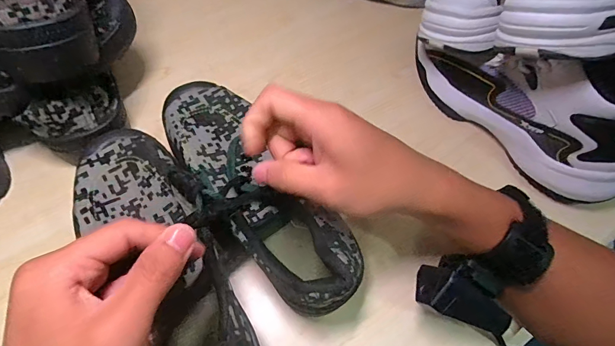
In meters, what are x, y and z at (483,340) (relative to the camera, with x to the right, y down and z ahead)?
(0.144, 0.137, 0.294)

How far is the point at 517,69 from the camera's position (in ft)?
1.11

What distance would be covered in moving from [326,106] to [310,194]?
0.184ft

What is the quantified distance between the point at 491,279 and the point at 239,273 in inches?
7.74

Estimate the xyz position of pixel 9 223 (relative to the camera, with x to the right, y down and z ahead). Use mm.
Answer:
(-270, 45, 327)

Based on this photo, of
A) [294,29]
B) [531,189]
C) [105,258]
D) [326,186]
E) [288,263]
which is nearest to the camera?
[105,258]

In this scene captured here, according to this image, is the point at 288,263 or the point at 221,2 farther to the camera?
the point at 221,2

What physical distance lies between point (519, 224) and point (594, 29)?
141mm

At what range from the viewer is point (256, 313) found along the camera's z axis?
0.29 m

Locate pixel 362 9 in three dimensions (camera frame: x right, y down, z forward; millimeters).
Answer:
(75, -223, 493)

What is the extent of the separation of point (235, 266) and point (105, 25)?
9.53 inches

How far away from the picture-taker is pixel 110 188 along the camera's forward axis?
304 mm

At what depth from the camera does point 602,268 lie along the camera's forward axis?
0.27 metres

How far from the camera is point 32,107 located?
11.60 inches

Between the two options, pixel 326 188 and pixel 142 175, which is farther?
pixel 142 175

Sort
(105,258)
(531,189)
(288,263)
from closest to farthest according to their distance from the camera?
(105,258)
(288,263)
(531,189)

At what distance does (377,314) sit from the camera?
301mm

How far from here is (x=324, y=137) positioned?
22.2cm

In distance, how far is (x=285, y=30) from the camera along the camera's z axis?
0.47 metres

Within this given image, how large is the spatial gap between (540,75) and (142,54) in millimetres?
419

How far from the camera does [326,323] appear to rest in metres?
0.29

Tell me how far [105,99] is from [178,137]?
8.3 cm

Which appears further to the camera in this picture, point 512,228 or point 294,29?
point 294,29
